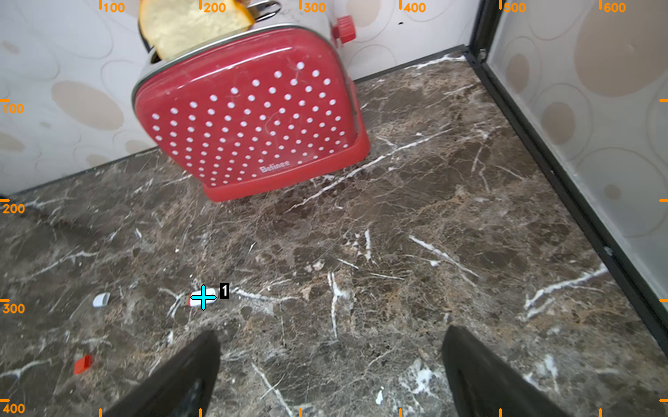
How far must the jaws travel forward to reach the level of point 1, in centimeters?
17.5 cm
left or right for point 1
left
